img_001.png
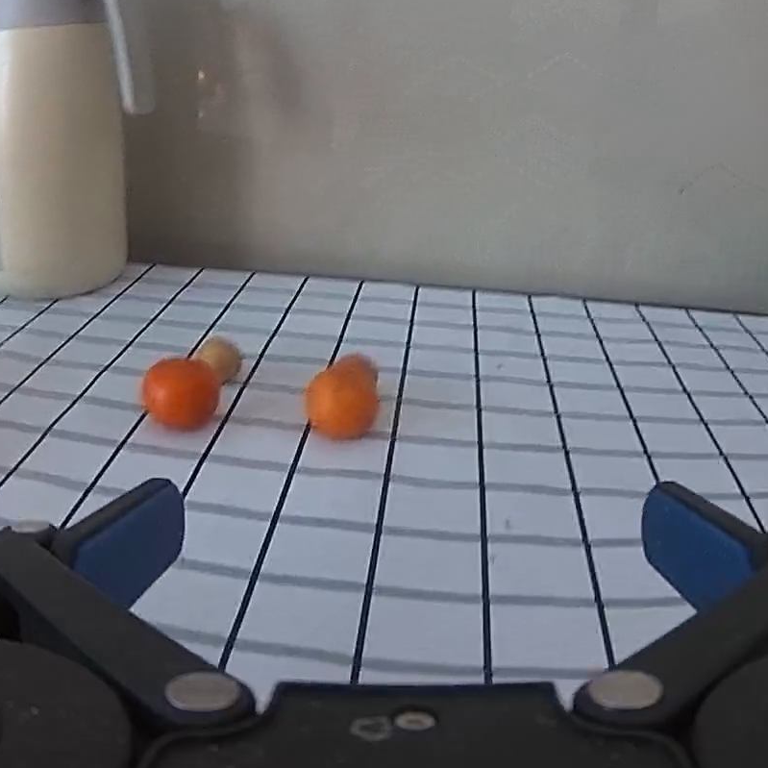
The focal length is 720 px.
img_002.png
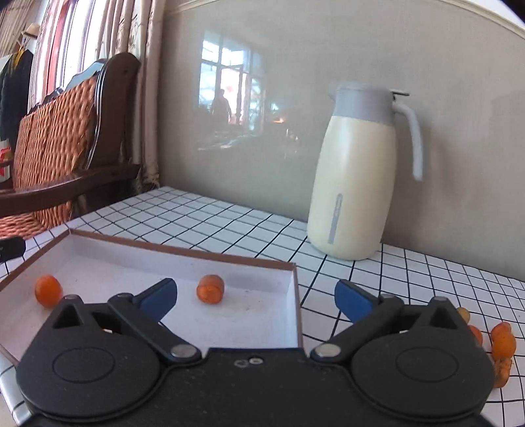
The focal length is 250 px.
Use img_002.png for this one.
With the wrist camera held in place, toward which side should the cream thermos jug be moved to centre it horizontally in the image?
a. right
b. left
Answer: b
